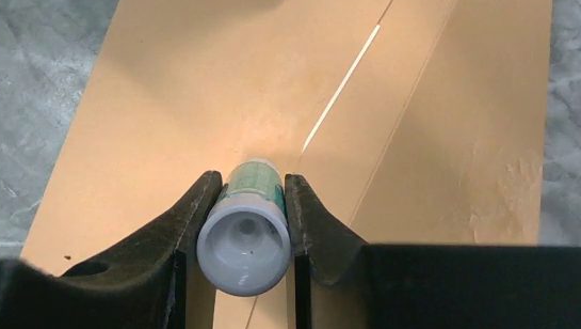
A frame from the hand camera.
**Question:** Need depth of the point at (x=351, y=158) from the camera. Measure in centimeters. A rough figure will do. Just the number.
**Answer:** 17

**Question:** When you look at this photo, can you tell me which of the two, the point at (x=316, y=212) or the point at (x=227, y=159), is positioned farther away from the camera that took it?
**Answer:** point at (x=227, y=159)

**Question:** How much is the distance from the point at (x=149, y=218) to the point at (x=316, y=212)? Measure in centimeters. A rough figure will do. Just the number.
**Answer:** 9

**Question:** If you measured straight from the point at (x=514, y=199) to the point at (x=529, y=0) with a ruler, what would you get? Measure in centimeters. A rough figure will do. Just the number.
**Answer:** 7

